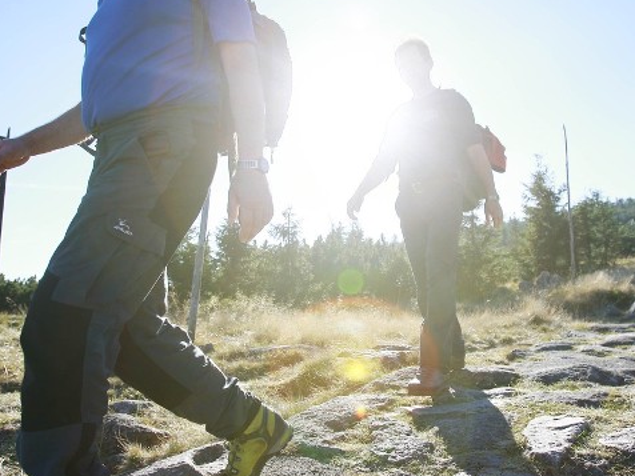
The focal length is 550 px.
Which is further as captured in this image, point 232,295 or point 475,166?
point 232,295

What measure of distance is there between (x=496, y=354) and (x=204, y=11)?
14.8ft

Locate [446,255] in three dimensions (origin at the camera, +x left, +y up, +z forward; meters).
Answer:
(-0.79, -0.10, 3.29)

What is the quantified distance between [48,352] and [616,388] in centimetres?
284

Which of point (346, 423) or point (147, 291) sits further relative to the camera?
point (346, 423)

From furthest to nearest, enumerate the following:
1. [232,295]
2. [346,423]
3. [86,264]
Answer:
1. [232,295]
2. [346,423]
3. [86,264]

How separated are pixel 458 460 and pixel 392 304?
35310mm

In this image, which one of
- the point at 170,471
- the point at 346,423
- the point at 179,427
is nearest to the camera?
the point at 170,471

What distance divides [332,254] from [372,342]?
46820 mm

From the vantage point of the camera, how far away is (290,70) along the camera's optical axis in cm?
200

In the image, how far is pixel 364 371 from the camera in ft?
14.1

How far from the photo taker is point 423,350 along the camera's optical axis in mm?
3242

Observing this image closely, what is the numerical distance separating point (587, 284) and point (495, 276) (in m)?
19.5

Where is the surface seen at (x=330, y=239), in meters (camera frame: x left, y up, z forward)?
(-1.40, -0.07, 55.15)

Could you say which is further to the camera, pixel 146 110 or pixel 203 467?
pixel 203 467

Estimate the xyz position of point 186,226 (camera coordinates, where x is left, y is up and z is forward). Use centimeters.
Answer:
(40, 4, 170)

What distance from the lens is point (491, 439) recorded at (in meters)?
2.25

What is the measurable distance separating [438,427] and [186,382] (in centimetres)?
123

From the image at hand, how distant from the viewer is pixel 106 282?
1499 millimetres

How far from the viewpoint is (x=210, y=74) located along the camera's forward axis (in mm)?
1767

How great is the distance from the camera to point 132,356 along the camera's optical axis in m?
1.80

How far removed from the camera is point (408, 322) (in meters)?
11.0

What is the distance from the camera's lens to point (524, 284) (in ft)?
97.5
